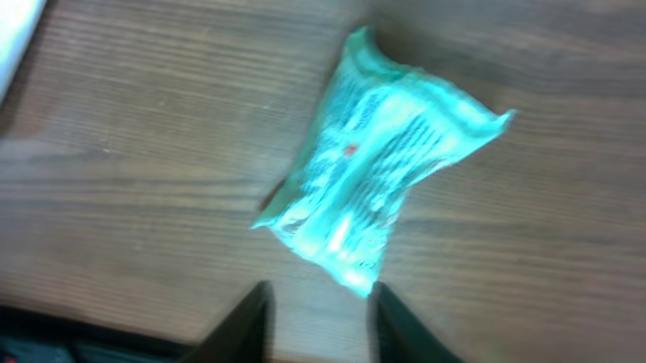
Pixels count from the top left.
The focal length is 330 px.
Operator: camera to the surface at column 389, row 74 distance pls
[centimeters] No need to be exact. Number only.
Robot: 13
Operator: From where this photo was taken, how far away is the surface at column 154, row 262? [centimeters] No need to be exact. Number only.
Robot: 25
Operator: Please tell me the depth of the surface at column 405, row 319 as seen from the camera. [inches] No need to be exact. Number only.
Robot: 3
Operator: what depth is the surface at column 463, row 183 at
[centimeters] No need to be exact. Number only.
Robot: 18
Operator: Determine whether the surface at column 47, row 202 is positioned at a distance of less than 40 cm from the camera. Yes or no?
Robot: yes
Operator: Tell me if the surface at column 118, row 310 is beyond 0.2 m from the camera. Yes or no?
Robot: yes
